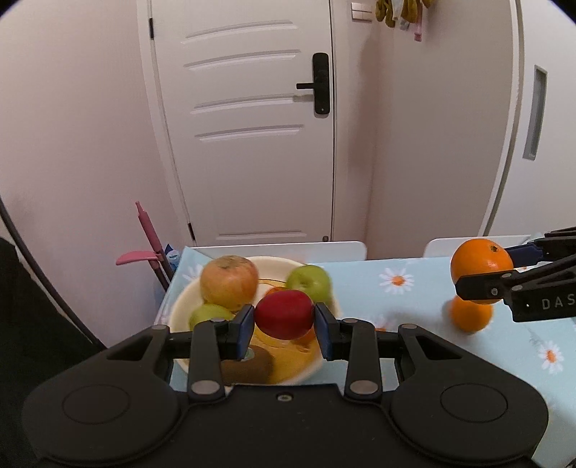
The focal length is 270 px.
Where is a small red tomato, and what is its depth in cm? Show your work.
Location: (284, 315)
Endpoints: (283, 340), (285, 290)
Apparent span = √((285 − 283)² + (340 − 290)²) = 50 px
Physical span ≈ 2.8 cm
Depth = focal length × physical span / apparent span = 270 × 2.8 / 50 = 15.1 cm
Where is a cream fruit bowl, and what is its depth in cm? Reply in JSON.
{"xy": [180, 313], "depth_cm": 31.1}
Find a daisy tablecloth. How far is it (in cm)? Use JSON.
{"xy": [403, 288], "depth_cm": 35.8}
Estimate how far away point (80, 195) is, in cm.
63.1
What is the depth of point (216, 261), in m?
0.322
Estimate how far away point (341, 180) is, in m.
1.247
